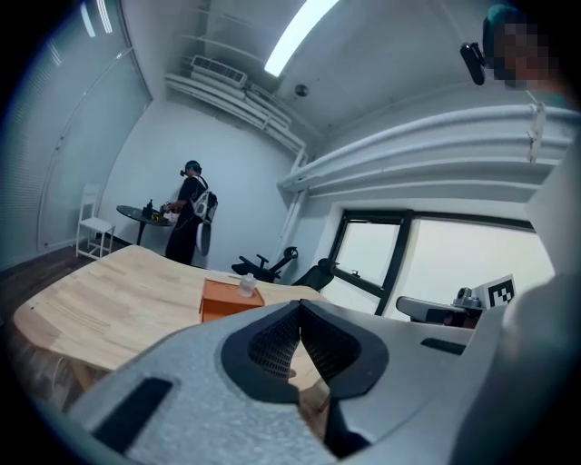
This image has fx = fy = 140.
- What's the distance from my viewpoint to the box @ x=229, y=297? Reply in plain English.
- In this image, the depth of the box @ x=229, y=297 is roughly 0.47 m.
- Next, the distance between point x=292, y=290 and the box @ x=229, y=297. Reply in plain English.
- From point x=292, y=290 to the box @ x=229, y=297 it is 0.62 m.
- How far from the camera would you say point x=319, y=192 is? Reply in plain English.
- In this image, the depth of point x=319, y=192 is roughly 2.24 m.
